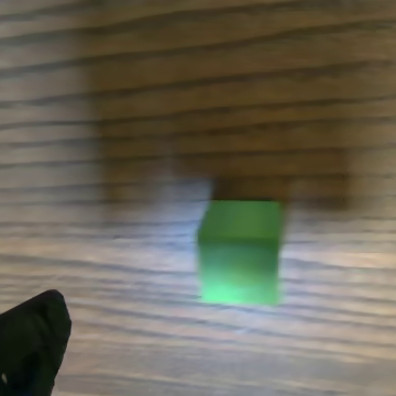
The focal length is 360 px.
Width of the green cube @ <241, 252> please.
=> 2.5 centimetres
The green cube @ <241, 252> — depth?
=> 11.2 centimetres
